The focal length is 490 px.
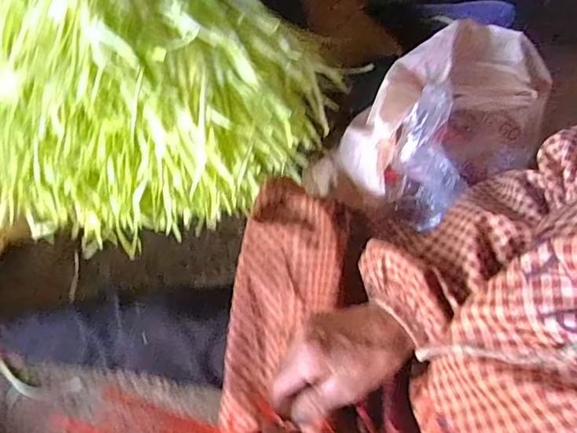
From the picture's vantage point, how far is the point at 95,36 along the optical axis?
48.9cm

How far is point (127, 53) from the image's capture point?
490 mm

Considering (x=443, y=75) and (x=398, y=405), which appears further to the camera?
(x=443, y=75)

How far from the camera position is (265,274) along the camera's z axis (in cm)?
50.8

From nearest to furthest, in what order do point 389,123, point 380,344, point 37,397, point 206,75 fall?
point 380,344
point 389,123
point 206,75
point 37,397

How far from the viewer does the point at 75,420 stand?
0.746 metres

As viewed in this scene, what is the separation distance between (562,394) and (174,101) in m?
0.446

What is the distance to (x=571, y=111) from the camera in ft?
3.456

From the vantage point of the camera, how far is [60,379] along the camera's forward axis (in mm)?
762

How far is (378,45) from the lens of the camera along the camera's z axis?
742 millimetres

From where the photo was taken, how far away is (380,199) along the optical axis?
22.39 inches

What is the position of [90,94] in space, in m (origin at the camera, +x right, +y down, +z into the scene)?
(-0.206, -0.126, 0.511)

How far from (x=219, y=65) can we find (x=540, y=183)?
346 mm

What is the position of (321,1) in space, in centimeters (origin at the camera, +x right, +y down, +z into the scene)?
(4.9, -32.2, 73.9)

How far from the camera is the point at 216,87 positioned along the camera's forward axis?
0.551m

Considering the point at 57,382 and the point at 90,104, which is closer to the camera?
the point at 90,104

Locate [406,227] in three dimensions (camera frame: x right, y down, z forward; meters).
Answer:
(0.129, 0.012, 0.534)

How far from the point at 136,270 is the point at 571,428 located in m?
0.677

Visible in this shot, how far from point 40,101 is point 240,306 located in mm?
301

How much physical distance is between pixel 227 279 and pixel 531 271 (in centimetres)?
62.8

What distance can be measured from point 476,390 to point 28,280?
0.727 m

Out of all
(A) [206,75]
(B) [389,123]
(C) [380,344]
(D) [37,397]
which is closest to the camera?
(C) [380,344]
